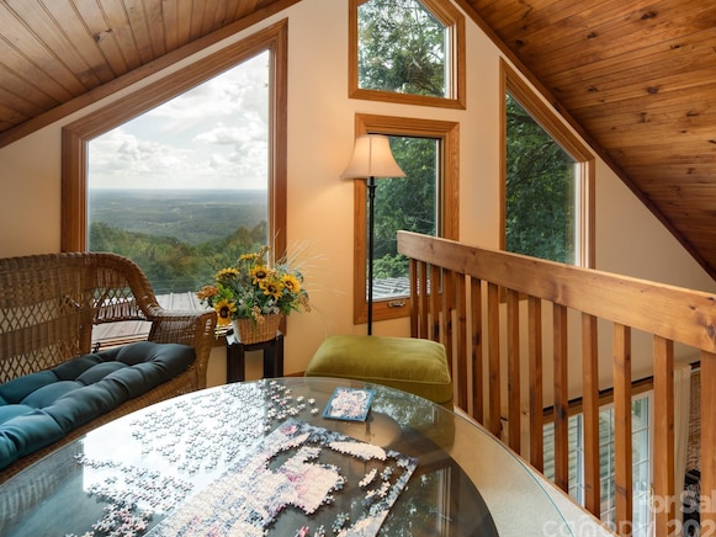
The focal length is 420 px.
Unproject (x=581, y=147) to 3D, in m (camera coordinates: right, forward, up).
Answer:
(1.94, 3.63, 1.06)

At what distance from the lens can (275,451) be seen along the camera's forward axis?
3.77 feet

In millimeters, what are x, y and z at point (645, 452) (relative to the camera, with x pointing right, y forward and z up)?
(2543, 3692, -1630)

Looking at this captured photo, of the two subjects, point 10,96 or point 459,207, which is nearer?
point 10,96

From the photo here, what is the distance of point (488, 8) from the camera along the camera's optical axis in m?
3.06

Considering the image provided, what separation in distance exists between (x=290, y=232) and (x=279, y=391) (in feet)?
4.48

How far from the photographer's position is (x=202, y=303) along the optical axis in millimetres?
2281

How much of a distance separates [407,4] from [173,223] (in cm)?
225

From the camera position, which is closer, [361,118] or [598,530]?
[598,530]

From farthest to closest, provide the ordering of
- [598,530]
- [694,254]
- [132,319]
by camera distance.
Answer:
1. [694,254]
2. [132,319]
3. [598,530]

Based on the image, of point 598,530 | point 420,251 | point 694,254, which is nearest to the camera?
point 598,530

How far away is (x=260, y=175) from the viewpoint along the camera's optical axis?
2653 millimetres

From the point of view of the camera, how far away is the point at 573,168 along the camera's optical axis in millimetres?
3757

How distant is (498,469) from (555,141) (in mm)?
3276

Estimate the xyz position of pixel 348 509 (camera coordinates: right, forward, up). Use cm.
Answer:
(-2, 95, -54)

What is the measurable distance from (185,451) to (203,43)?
7.15 ft

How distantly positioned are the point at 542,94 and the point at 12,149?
142 inches

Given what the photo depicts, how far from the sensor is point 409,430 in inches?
50.0

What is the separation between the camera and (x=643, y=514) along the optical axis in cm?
360

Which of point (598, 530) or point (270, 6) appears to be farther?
point (270, 6)

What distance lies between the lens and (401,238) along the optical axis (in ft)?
9.34

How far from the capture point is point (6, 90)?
173cm

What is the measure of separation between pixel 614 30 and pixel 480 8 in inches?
37.2
